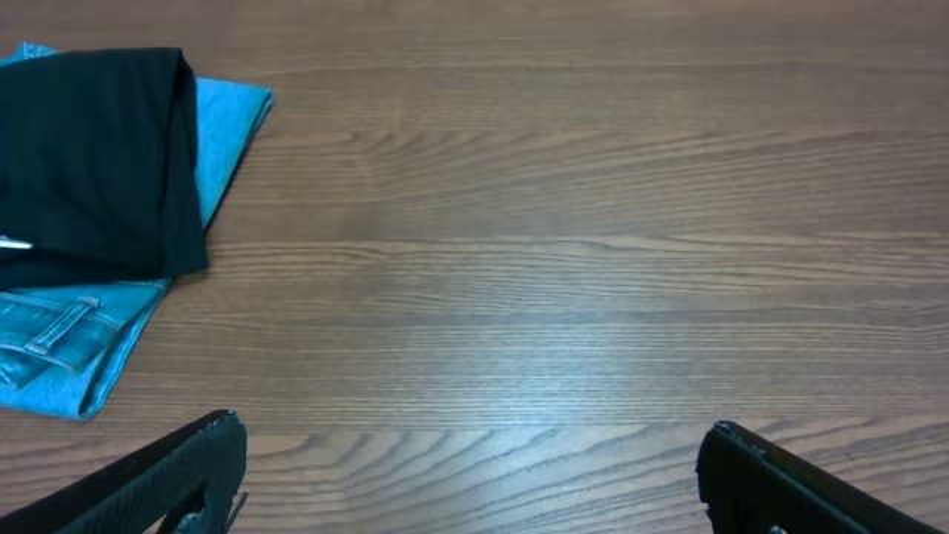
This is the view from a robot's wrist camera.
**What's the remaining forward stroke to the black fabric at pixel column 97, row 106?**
Looks like 0.326 meters.

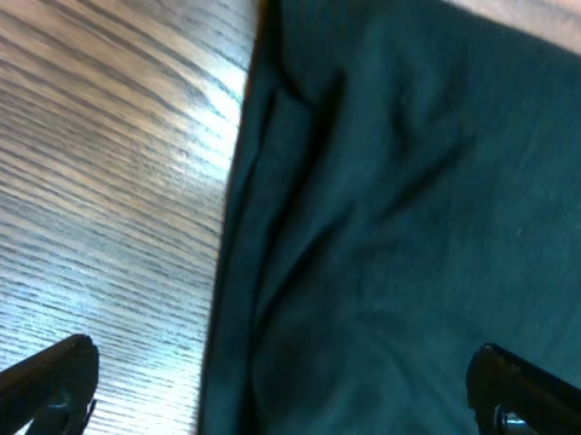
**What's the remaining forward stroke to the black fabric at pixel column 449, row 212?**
Looks like 0.086 meters.

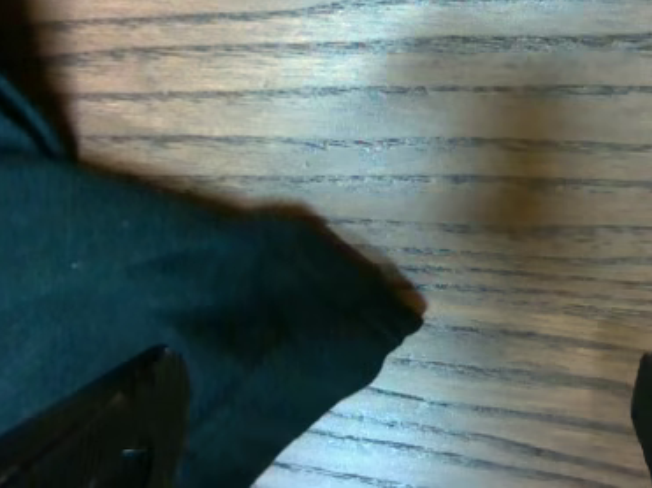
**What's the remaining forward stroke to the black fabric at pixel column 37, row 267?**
Looks like 0.030 meters.

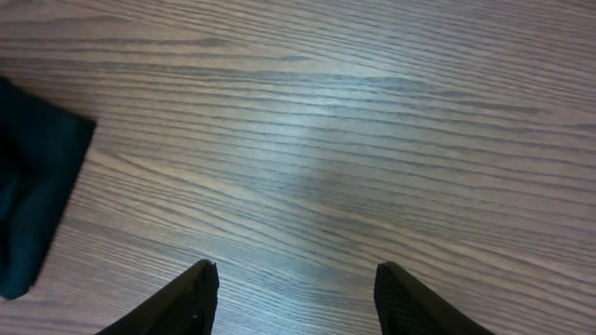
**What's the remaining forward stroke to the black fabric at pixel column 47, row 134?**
Looks like 0.185 meters.

